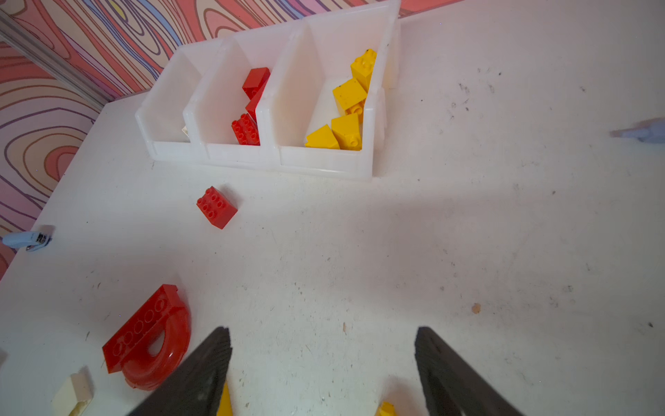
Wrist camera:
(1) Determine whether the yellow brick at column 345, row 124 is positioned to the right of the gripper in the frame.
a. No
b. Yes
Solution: b
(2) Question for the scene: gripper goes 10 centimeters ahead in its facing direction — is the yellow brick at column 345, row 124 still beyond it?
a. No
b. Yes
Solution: b
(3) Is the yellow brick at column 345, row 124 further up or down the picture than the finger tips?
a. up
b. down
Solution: a
